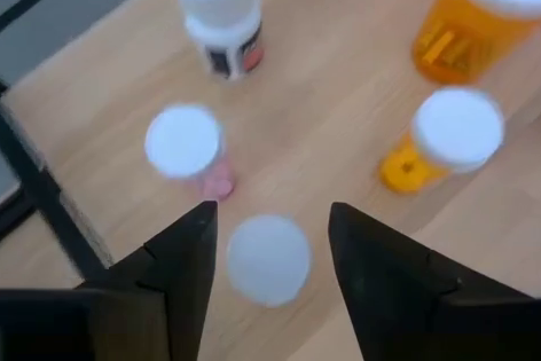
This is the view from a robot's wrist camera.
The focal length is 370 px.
Operator: Pushing the round white cap at pixel [185, 130] in a straight line until it touches the small bottle at pixel [452, 141]: which way does the round white cap at pixel [185, 130] travel in the camera's view, right or left?
Robot: right
Operator: If a text caption were centered exactly between the round white cap at pixel [185, 130] and the small bottle at pixel [452, 141], on which side of the caption would the small bottle at pixel [452, 141] be: left or right?
Robot: right
